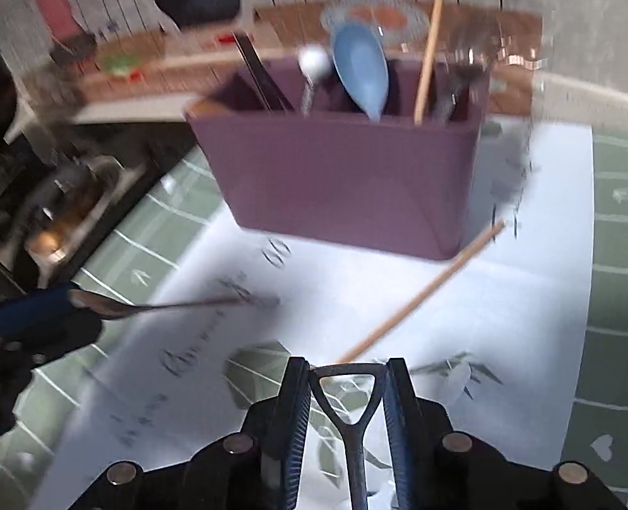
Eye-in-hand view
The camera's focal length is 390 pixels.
Q: What's the distance from my viewpoint to the shovel-shaped metal spoon at <356, 466>?
A: 118 mm
Q: If you measured straight from the spot at pixel <21, 178> to the shovel-shaped metal spoon at <356, 466> with a ruler, what would you get?
A: 706 mm
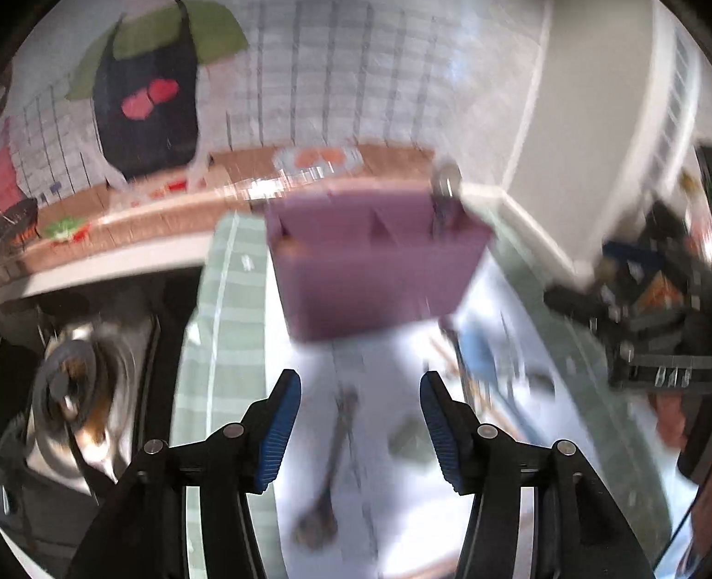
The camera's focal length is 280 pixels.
Q: What's the distance from my viewpoint to the metal spoon at <445, 188>?
A: 258 mm
Q: If you measured straight from the spot at pixel <333, 425> to the metal spoon at <445, 188> with a ruler, what would you get?
A: 239 mm
